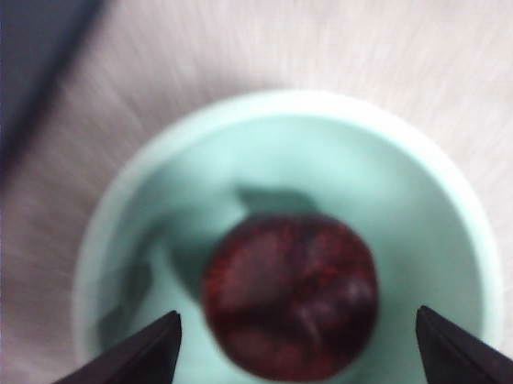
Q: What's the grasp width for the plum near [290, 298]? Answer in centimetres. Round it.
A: Somewhere near 5 centimetres.
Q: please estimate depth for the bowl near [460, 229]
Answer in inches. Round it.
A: It's 5 inches away.
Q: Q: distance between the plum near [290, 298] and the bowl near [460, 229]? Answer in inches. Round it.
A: About 2 inches apart.
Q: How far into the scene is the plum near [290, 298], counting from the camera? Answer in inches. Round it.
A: 5 inches or so.
